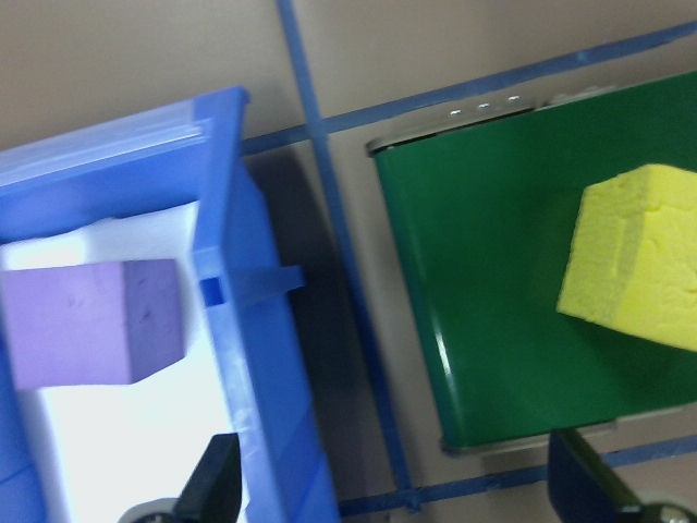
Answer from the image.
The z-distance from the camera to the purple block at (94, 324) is 23cm.
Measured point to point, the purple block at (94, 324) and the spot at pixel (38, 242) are 10cm apart.
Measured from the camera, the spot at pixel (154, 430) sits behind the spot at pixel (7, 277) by 6cm.
